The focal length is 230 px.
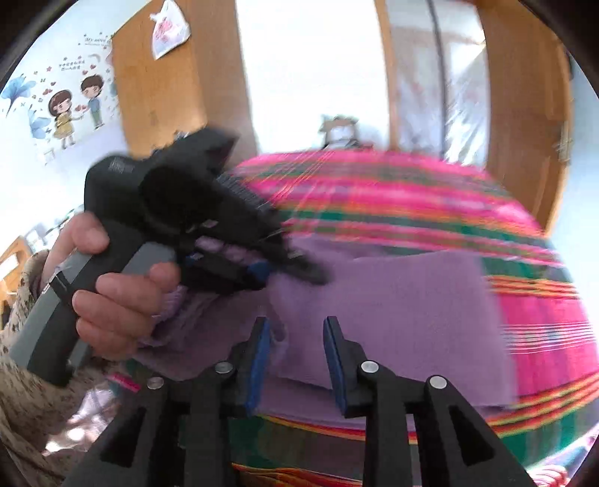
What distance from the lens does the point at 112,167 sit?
3.08 inches

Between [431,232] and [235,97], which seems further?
[235,97]

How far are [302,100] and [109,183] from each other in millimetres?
1543

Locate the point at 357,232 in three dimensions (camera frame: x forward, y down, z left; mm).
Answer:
(274, -37, -73)

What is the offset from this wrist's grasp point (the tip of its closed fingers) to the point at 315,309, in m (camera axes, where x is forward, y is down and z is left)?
(0.037, -0.002, -0.012)

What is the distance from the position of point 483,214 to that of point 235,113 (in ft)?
4.935

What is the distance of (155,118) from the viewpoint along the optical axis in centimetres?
98.1

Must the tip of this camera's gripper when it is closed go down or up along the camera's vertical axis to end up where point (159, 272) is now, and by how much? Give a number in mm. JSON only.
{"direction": "up", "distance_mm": 31}

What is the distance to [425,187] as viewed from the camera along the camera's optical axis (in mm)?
376

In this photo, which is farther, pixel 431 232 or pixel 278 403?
pixel 431 232

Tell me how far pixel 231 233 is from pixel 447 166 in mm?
644

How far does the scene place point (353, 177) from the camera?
0.435m

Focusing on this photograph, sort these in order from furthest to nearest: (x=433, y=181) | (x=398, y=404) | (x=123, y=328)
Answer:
(x=433, y=181), (x=123, y=328), (x=398, y=404)

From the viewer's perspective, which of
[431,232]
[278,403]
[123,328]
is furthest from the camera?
[431,232]

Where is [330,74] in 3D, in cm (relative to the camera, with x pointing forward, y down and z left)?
(106.9, -116.9, -20.1)

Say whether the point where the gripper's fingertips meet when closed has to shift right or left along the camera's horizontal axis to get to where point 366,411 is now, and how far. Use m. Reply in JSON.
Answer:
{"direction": "right", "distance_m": 0.022}

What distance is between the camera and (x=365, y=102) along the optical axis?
1.128 metres

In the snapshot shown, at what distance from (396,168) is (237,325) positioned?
1.637 ft

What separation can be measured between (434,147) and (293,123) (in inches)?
41.80

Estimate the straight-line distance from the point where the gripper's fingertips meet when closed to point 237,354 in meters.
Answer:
0.051

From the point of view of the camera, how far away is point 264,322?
4.10 inches

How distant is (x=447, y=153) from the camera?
1337 mm

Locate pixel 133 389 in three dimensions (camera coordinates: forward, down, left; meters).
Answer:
(0.133, 0.106, 0.137)

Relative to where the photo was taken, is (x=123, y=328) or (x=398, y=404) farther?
(x=123, y=328)

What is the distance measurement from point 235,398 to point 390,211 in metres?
0.311

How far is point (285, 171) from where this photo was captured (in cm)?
51.3

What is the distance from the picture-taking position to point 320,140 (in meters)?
1.260
